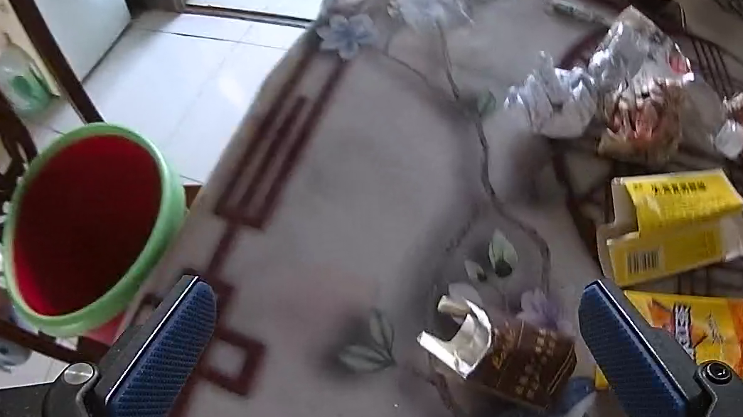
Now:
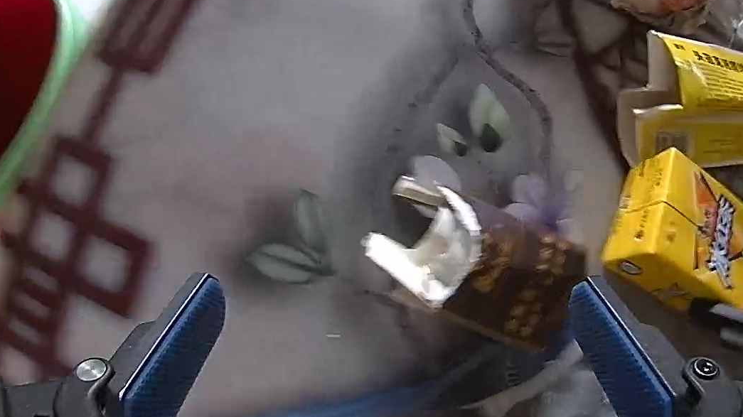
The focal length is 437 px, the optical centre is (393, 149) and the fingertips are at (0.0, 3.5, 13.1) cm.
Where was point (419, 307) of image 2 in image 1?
[453, 378]
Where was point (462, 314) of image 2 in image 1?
[482, 382]
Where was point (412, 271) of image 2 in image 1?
[447, 356]
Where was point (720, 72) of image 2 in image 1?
[676, 197]
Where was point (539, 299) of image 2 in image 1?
[537, 372]
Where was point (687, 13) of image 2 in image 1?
[658, 148]
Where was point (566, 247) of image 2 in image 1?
[556, 337]
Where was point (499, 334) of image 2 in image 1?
[511, 397]
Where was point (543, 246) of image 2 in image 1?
[539, 335]
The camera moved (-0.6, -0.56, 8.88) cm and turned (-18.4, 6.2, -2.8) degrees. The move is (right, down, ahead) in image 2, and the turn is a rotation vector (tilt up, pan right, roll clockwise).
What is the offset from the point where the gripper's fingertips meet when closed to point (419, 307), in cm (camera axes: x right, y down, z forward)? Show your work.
Match in image 1: (453, 378)
Lens distortion: too large to triangulate
Depth: about 17.3 cm
Right of the camera: about 1.1 cm
Down from the camera: about 6.6 cm
Offset = (right, down, depth) - fingertips = (1.1, 6.6, 17.3) - (0.0, 3.5, 13.1) = (1.1, 3.1, 4.2) cm
Between the fingers? no
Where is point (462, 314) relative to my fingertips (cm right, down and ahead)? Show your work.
Match in image 1: (482, 382)
Lens distortion: too large to triangulate
Depth: about 14.9 cm
Right of the camera: about 2.5 cm
Down from the camera: about 6.0 cm
Offset = (right, down, depth) - fingertips = (2.5, 6.0, 14.9) - (0.0, 3.5, 13.1) = (2.5, 2.5, 1.8) cm
Between the fingers? no
